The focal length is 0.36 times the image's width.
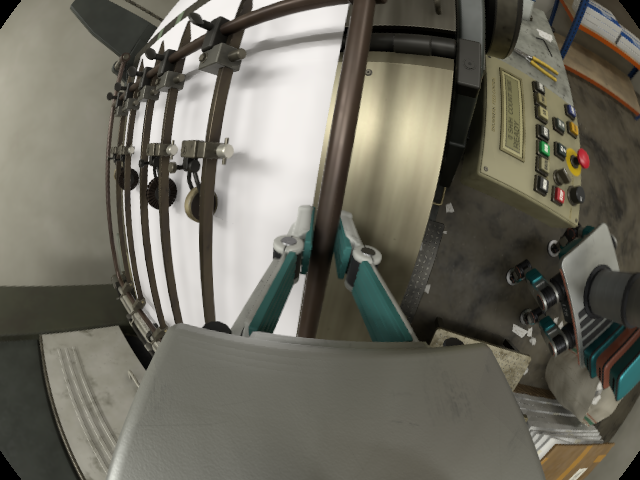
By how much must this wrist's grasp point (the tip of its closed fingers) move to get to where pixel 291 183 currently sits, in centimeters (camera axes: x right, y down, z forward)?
(-3.2, -5.1, 5.7)

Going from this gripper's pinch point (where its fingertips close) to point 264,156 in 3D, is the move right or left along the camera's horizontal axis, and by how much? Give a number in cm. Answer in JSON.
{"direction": "left", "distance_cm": 6.4}

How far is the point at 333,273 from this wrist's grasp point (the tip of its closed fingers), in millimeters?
70

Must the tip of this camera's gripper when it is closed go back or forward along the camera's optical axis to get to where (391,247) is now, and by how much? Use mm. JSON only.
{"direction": "forward", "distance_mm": 22}

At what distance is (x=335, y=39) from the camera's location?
0.557 feet

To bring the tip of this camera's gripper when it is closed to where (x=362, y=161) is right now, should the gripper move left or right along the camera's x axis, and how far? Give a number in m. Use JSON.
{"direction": "right", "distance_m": 0.034}

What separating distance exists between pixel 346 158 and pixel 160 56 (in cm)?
34.2

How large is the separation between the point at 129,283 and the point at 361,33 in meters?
0.805

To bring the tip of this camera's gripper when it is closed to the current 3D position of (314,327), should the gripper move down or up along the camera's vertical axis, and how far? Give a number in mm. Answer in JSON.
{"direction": "down", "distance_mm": 78}

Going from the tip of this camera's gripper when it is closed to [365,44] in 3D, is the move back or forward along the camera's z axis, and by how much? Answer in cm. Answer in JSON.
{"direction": "back", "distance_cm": 6.1}

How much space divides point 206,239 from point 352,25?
0.255m

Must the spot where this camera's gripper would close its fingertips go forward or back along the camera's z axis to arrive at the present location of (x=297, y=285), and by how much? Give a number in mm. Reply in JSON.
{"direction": "forward", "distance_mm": 81}

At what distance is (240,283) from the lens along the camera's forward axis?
0.995ft

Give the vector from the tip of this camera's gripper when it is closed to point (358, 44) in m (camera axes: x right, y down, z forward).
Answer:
(0.022, -0.120, -0.062)

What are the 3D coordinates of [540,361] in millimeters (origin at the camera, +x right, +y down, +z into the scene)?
(1324, 730, 788)

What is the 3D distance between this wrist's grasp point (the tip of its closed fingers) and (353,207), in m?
0.047

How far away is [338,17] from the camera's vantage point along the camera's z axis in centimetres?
16.0

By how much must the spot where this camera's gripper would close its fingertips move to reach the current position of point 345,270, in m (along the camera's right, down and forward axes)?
(0.013, 0.025, -0.032)

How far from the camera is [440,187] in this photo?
1.099 meters

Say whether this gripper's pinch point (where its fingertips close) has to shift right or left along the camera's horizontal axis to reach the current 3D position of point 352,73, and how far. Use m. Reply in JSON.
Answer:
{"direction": "right", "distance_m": 0.017}
